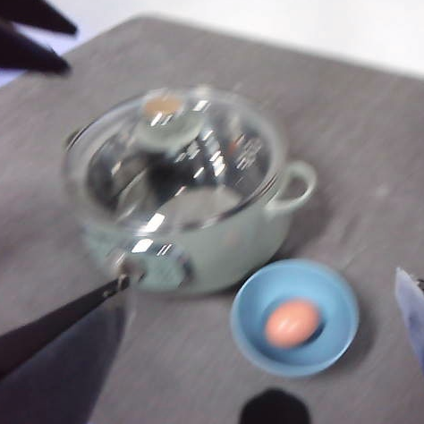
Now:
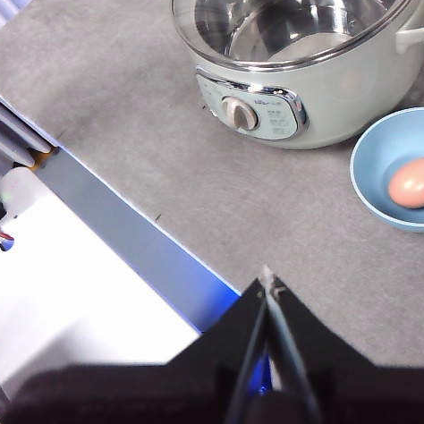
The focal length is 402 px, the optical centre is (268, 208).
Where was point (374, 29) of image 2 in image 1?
[247, 203]
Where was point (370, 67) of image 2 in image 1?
[247, 229]
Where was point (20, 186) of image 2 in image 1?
out of view
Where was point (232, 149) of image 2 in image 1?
hidden
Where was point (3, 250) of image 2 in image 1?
out of view
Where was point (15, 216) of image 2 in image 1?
out of view
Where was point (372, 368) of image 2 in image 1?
on the gripper
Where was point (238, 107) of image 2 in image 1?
[123, 263]
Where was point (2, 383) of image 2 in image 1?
out of view
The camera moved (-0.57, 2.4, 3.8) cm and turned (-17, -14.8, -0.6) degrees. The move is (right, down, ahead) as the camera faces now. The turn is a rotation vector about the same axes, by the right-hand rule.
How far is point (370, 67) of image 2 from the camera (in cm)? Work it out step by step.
Match in image 1: (247, 229)
Lens distortion: small
With the camera's turn undone = (247, 229) rotated by (17, 14.8, 0.6) degrees = (354, 107)
Shift in y = 107 - 67 = 40 px
Pixels from centre = 107 - 208 = -101 px
Depth = (focal length * move down - pixels from centre * move ahead) / shift = (402 * 2.4 - (-101) * 3.8) / 40 = (964.8 - (-383.8)) / 40 = 1348.6 / 40 = 33.7 cm
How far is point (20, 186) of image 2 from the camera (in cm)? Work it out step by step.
Match in image 1: out of view, so can't triangulate
Depth: about 53.3 cm
